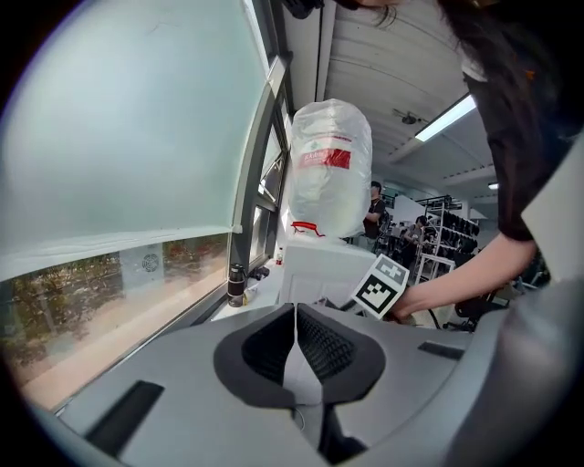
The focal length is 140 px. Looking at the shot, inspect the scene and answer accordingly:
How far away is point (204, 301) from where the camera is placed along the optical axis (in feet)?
1.970

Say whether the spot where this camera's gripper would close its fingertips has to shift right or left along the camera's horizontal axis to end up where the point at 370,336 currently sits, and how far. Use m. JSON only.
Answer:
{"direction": "right", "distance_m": 0.033}

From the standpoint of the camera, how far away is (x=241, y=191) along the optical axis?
819 mm

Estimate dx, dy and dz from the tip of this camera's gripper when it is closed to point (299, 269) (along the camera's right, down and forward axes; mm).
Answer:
(9, 35, 243)

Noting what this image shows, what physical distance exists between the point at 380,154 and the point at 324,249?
11.115 feet

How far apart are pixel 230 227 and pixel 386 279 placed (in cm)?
83.8

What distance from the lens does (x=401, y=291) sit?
0.543 ft

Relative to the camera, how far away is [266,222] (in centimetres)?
172.0

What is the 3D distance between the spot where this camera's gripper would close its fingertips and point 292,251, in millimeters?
239

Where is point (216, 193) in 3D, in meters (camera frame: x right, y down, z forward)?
(-0.396, -0.216, 0.643)

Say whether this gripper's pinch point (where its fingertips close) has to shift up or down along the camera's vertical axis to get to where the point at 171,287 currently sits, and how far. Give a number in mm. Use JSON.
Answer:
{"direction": "down", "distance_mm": 180}

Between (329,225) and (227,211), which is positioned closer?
(329,225)

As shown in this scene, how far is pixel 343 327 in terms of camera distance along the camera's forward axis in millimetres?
69

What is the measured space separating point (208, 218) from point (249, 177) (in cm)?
37.7

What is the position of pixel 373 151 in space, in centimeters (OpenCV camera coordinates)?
(176.3, -184.6, 250.7)

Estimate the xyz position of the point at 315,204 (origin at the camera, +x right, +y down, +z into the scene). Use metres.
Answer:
(0.063, -0.089, 0.389)

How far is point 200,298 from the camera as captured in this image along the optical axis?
608mm

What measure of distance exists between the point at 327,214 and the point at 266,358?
0.369 m

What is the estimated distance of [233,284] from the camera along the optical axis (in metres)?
0.666

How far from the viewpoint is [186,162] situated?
0.405m

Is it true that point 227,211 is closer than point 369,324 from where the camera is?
No

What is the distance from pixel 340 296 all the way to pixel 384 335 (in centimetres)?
34.1

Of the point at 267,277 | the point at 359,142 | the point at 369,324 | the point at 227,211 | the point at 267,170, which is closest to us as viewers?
the point at 369,324

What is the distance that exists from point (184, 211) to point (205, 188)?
0.515 ft

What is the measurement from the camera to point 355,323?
74mm

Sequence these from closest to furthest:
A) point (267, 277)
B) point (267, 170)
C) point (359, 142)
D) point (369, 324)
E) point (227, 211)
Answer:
1. point (369, 324)
2. point (359, 142)
3. point (227, 211)
4. point (267, 277)
5. point (267, 170)

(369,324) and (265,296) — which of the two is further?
(265,296)
